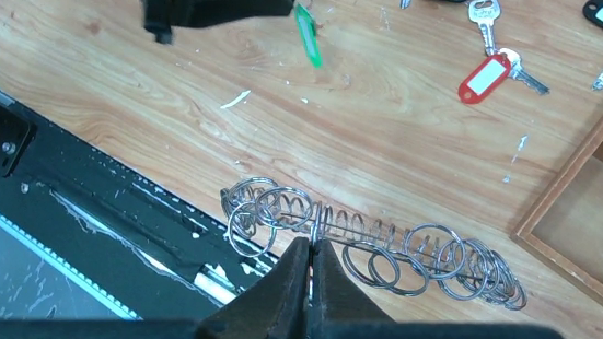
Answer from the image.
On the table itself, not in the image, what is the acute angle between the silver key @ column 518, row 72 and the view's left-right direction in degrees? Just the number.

55

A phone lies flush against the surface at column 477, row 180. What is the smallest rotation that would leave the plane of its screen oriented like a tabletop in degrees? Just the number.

0

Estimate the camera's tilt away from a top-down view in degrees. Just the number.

22

